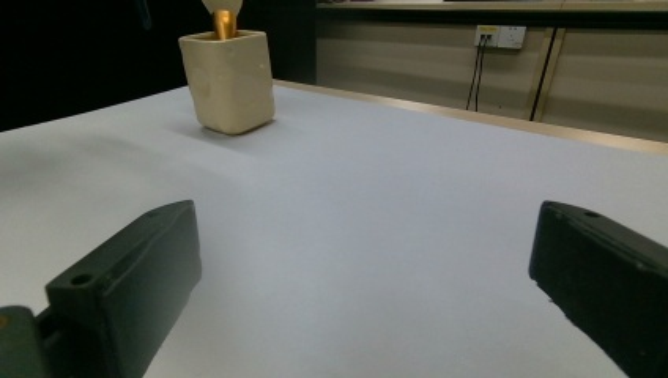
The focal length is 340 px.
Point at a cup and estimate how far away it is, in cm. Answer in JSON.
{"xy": [229, 81], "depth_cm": 37.7}
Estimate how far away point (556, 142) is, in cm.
36.4
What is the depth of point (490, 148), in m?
0.357
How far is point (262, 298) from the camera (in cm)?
19.8
